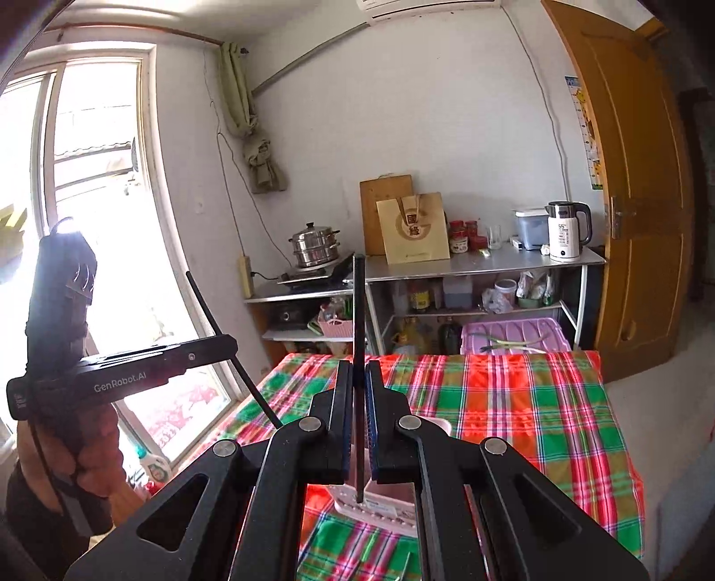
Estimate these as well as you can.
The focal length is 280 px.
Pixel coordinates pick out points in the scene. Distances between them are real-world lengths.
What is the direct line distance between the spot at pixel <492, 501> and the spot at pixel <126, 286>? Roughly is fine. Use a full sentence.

The direct distance between the spot at pixel <492, 501> and the spot at pixel <126, 286> works out to 2.3 metres.

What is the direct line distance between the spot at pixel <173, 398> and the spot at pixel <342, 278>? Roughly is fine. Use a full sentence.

The direct distance between the spot at pixel <173, 398> and the spot at pixel <342, 278> works out to 1.7 metres.

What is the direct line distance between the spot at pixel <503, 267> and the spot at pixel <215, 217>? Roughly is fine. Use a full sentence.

The direct distance between the spot at pixel <503, 267> and the spot at pixel <215, 217> works out to 1.4 metres.

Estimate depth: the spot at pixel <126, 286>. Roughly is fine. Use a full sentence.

From the viewpoint of this photo, the spot at pixel <126, 286> is 1.5 metres away.

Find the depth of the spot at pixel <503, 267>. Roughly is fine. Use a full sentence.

The spot at pixel <503, 267> sits 1.0 metres from the camera.

